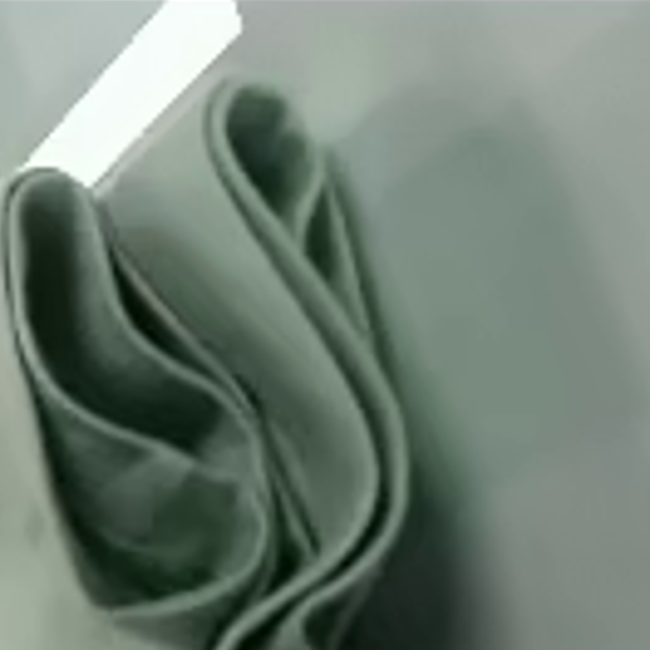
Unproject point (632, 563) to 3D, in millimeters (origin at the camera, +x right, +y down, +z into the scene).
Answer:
(35, 27, 128)

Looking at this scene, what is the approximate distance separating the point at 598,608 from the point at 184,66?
9.6 cm

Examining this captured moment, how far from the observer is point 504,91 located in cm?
13.7

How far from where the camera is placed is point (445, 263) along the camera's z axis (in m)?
0.143

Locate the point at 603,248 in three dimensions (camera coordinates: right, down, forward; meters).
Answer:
(0.031, -0.008, 0.130)

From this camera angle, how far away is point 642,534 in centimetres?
12.7

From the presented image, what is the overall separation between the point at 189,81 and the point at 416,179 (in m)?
0.043

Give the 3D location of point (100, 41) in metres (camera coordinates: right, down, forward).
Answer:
(-0.035, -0.044, 0.182)

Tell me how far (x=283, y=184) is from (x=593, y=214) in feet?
0.136

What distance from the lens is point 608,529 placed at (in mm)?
130

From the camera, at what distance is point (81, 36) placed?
7.29 inches

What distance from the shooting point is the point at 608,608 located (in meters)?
0.130

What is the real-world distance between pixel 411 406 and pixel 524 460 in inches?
0.70

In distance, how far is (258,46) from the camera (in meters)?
0.161

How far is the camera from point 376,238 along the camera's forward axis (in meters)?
0.150

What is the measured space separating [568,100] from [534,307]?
23 millimetres

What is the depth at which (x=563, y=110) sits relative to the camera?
0.132m
